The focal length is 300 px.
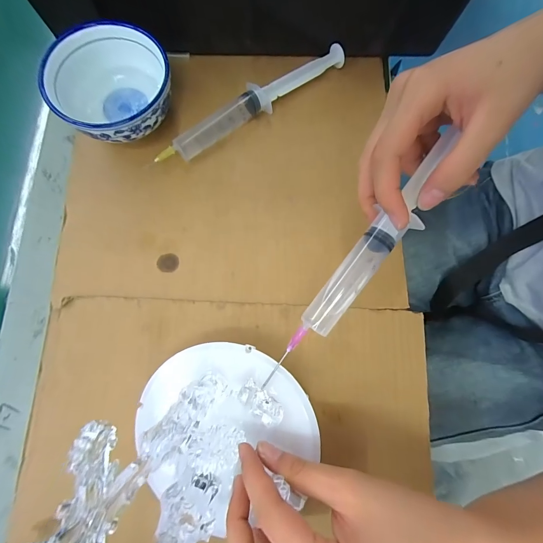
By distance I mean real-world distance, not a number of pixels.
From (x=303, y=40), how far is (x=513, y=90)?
21.9cm

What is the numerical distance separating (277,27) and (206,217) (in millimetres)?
195

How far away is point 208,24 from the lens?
285mm

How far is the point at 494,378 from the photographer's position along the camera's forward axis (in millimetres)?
334

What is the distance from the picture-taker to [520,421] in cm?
33.9

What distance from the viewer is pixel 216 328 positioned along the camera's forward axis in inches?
9.83

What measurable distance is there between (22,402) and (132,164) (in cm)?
21.7

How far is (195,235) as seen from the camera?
26.9cm

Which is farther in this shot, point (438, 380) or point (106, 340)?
point (438, 380)

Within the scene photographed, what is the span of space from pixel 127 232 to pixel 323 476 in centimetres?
23.4

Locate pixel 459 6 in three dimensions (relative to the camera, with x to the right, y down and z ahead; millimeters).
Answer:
(165, -233, 268)

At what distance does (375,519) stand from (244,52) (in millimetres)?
394

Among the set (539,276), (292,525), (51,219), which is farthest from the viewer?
(539,276)

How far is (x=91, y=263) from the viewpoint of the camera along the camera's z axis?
10.22 inches

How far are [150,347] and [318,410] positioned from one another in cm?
14.2

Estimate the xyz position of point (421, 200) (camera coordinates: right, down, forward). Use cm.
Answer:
(9.3, -4.4, 18.8)

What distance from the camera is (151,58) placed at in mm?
269

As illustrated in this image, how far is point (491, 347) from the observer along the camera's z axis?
1.185 feet

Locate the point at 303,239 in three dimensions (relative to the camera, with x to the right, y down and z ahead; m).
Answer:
(0.029, -0.028, 0.273)

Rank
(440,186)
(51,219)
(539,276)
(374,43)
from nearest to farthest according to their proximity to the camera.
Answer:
(440,186) < (51,219) < (374,43) < (539,276)

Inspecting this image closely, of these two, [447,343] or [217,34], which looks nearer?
[217,34]

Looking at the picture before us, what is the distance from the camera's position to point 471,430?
0.338 metres

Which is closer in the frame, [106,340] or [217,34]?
[106,340]
